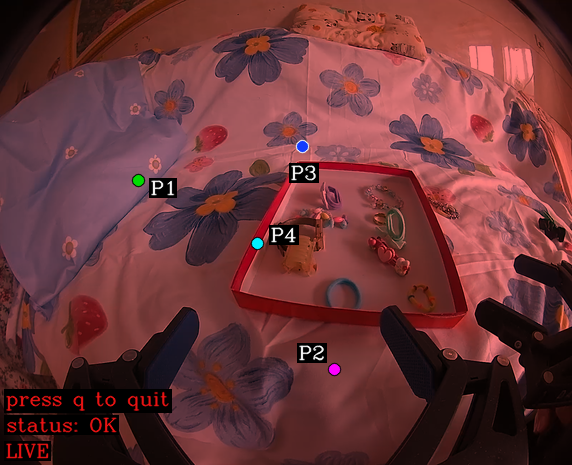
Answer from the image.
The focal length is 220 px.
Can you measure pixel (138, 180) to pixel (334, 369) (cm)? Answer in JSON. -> {"result_cm": 55.8}
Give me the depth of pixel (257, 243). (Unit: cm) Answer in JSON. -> {"result_cm": 24.0}
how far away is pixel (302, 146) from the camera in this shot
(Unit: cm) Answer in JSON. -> {"result_cm": 51.6}
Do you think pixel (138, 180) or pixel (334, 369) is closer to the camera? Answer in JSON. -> {"result": "pixel (334, 369)"}
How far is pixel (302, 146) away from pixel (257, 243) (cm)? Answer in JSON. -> {"result_cm": 37.5}
